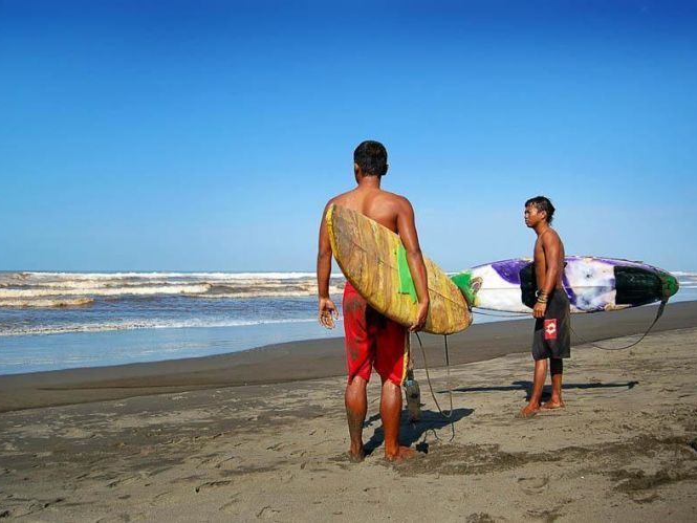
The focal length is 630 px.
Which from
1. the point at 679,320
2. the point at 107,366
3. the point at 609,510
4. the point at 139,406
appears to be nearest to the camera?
the point at 609,510

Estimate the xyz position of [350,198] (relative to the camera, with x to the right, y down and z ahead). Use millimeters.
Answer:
(12, -370, 3699)

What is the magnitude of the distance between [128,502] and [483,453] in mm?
1971

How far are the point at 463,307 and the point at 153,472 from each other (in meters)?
2.39

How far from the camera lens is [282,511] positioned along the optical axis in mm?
2839

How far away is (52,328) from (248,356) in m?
5.42

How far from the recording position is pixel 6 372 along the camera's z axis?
24.8 ft

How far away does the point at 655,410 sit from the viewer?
15.0 feet

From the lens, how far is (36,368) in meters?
7.95

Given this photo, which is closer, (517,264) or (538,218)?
(538,218)

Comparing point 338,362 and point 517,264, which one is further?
point 338,362

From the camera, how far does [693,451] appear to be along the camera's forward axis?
11.1ft

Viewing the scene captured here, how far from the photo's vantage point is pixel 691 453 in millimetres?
3351

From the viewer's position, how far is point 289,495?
3.06m

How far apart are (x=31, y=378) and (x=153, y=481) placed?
4603 mm

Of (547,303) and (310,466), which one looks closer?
(310,466)

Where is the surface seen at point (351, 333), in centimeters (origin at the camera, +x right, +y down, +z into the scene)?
(2, 41, 353)

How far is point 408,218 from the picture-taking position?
3604 mm

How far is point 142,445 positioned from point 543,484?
271 cm

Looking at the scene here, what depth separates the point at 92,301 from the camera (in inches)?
777

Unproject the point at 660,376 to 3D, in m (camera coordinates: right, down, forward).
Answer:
(3.09, 1.14, 6.29)

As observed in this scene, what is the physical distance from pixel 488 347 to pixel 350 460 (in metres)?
6.92

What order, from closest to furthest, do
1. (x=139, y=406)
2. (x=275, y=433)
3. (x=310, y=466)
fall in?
(x=310, y=466), (x=275, y=433), (x=139, y=406)
